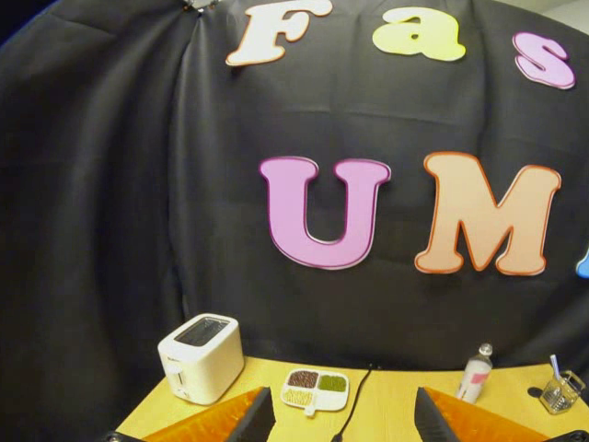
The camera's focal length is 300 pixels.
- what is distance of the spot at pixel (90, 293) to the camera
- 0.45m.
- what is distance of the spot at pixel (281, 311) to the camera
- 0.67m.
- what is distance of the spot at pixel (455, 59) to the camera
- 0.49m.
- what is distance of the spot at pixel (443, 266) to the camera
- 0.55m.
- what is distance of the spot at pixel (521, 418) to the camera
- 0.36m.
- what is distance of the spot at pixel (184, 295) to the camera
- 0.73m.
